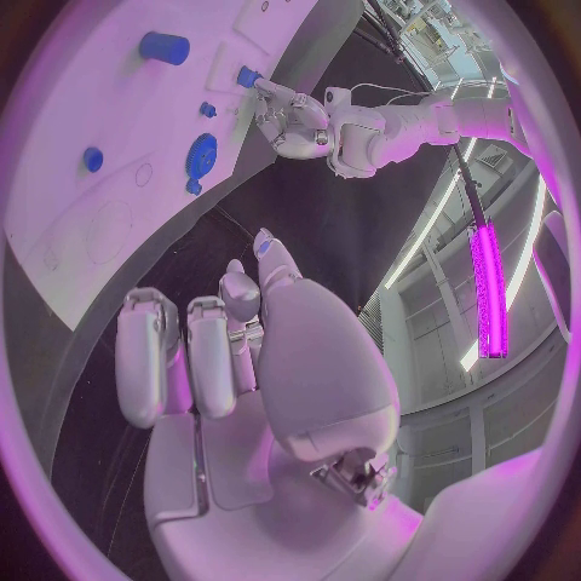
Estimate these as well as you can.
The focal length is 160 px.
depth to the point at (345, 235) (cm): 92.0
the point at (254, 161) camera depth (cm): 47.3
deeper of the point at (225, 211) and the point at (392, 341): point at (392, 341)
further back: the point at (142, 206) or the point at (390, 308): point at (390, 308)
the point at (165, 245) z-depth (cm): 25.0
distance between the point at (392, 341) and the point at (390, 308) (cm): 48.7
measured distance the point at (165, 245) to the point at (142, 206) (cm): 11.0
